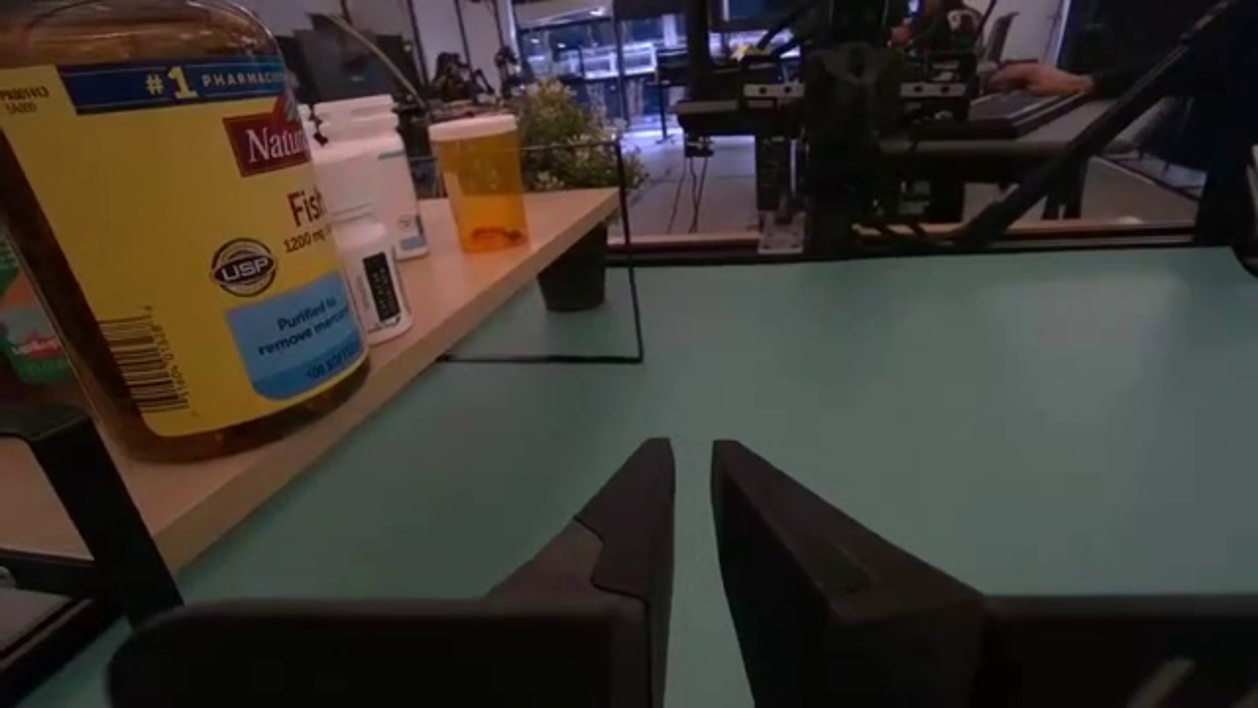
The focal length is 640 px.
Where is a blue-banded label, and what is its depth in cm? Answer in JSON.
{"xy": [295, 331], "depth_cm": 17.2}
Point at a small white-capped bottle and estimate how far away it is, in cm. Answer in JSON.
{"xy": [368, 130], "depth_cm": 32.7}
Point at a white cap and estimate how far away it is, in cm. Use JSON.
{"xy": [482, 126], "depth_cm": 32.9}
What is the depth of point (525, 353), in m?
0.575
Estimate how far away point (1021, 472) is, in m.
0.348
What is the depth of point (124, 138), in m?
0.138
